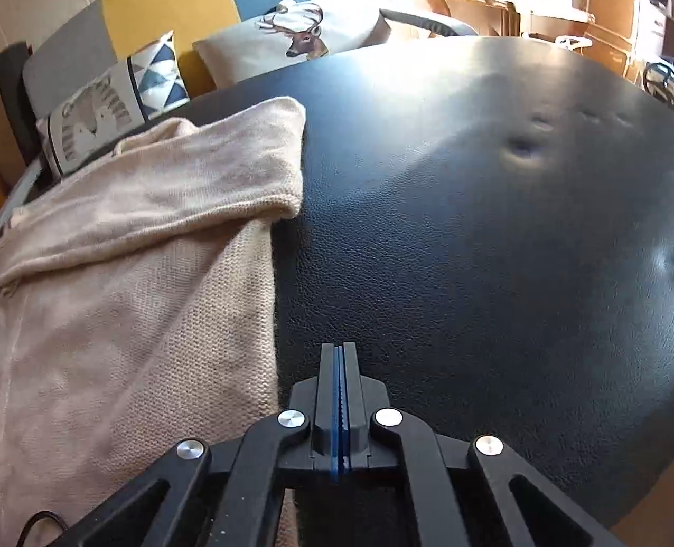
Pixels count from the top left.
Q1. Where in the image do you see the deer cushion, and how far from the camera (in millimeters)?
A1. column 296, row 34, 627 mm

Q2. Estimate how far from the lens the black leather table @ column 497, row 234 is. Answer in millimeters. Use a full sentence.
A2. From the lens, the black leather table @ column 497, row 234 is about 161 mm away.

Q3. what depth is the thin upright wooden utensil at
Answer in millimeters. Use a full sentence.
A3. No thin upright wooden utensil in view, so I can't say.

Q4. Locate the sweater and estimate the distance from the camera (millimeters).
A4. column 127, row 298, 161 mm

